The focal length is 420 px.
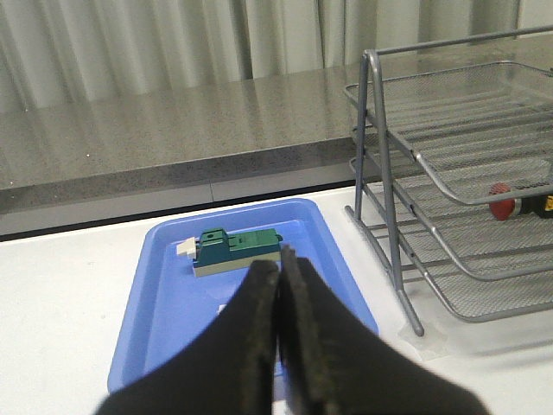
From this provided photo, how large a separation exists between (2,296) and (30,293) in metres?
0.042

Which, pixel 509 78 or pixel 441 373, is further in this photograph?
pixel 509 78

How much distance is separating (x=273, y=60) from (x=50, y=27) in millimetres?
629

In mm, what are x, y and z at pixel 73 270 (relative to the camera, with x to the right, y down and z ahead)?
(-300, 121, 630)

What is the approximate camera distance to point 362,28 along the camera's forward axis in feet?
4.014

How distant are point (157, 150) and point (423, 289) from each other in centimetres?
51.3

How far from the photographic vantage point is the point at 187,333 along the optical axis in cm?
48.0

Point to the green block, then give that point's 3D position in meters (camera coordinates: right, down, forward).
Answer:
(235, 249), at (-0.056, 0.082, 0.567)

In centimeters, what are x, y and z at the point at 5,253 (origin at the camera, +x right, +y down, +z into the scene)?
(-44.5, 10.8, 70.1)

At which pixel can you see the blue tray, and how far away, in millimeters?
(168, 294), 546 millimeters

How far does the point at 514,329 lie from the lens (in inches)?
17.15

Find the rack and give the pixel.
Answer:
(449,217)

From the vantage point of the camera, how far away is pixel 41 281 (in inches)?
24.23

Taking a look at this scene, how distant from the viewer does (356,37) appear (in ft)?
4.039

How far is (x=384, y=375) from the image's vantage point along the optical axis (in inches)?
2.60

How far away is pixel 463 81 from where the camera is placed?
651 millimetres

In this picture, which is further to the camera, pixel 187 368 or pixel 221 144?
pixel 221 144

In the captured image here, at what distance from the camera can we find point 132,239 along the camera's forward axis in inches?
27.01

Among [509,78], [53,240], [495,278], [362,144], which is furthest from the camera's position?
[53,240]

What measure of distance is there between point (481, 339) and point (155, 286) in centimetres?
38.4
